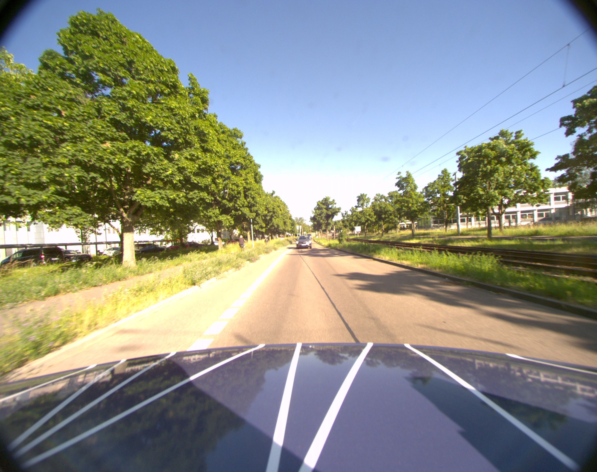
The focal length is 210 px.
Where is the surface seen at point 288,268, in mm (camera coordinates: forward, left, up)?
(11000, 563, -1567)

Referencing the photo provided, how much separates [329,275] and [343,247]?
12.1 m

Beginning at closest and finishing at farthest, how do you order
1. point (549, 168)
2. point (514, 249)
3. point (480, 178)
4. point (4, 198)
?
1. point (4, 198)
2. point (514, 249)
3. point (480, 178)
4. point (549, 168)

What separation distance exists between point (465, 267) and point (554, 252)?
9.51 metres

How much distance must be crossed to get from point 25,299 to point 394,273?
1160 centimetres

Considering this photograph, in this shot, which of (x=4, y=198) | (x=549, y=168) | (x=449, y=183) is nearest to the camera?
(x=4, y=198)

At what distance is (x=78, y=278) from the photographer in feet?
23.8

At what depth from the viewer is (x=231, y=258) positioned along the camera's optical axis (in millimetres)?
11117

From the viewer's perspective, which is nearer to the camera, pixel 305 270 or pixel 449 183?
pixel 305 270

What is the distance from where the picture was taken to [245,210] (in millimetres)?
20616

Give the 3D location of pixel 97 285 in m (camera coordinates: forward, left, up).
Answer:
(7.69, 7.40, -1.74)

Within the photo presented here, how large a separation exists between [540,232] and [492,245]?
15192 millimetres

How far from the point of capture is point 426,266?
27.2 feet

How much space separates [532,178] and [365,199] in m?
28.7

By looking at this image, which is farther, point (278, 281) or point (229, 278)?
point (229, 278)

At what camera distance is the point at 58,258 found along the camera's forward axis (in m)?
16.4

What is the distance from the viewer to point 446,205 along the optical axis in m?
41.3

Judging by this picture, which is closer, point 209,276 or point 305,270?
point 209,276

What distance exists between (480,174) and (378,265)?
38.6ft

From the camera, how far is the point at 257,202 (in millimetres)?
21234

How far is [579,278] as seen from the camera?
6737mm

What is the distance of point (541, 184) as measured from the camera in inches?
996

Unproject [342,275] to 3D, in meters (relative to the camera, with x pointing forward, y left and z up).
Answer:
(8.44, -1.73, -1.48)
